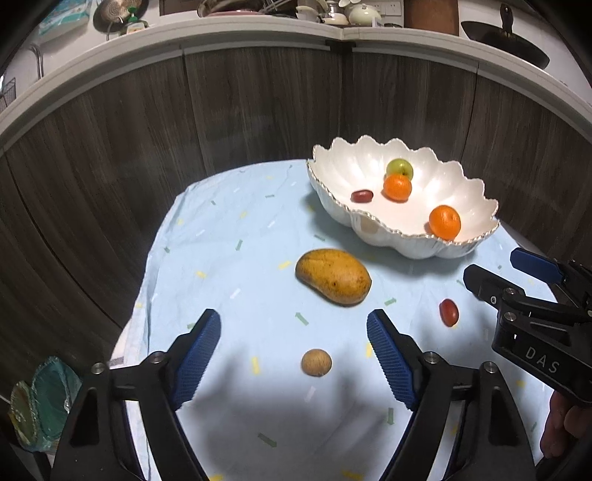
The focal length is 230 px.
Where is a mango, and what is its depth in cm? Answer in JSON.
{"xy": [332, 271], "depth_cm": 19.8}
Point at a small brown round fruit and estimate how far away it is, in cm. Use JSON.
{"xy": [315, 363], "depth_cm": 15.3}
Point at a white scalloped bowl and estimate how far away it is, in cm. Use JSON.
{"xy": [344, 169], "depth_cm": 35.3}
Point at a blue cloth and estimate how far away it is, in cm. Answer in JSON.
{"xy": [231, 241], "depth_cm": 27.2}
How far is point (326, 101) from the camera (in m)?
0.54
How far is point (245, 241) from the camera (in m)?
0.27
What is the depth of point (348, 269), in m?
0.20
